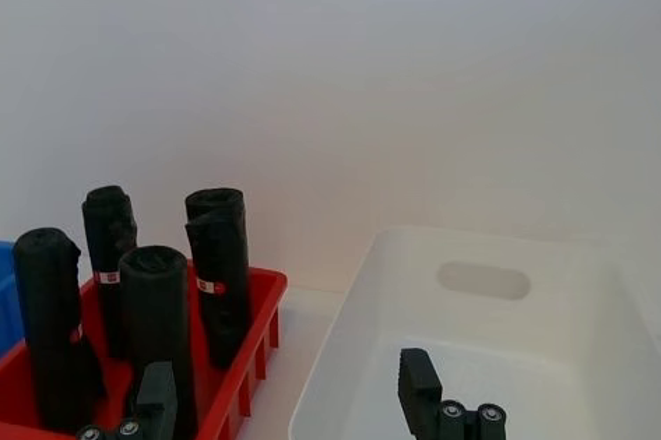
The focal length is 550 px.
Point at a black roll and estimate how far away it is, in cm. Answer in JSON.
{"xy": [215, 211], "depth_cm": 42.7}
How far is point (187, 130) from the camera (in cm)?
59.5
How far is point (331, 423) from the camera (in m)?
0.377
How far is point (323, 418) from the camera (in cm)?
35.0
